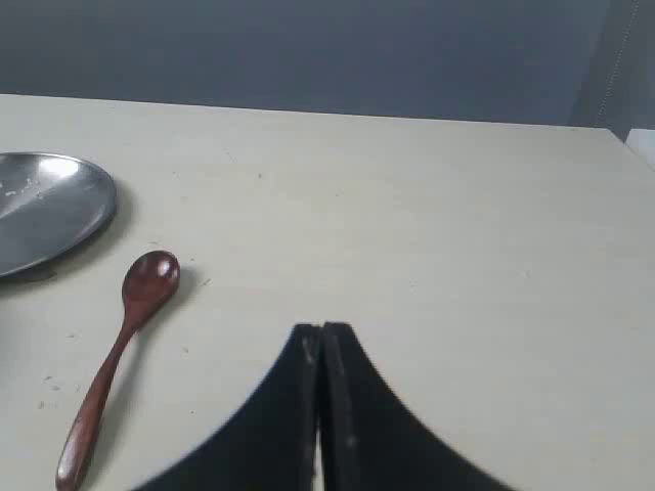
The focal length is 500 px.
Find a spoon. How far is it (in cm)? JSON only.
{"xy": [150, 281], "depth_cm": 36.7}
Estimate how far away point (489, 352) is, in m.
0.343
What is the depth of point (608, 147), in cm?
61.3
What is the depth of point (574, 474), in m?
0.276
